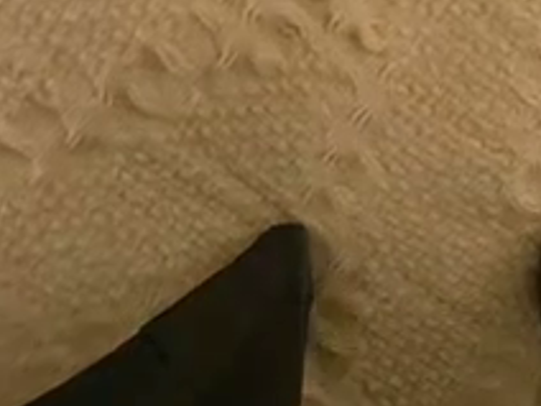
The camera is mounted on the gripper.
- Report the depth value at pixel (284, 39). [cm]
- 11 cm
- What's the distance from my viewpoint to pixel (131, 394)? [cm]
- 7 cm
- What's the straight distance from pixel (131, 394) over to pixel (105, 328)? [cm]
- 4 cm
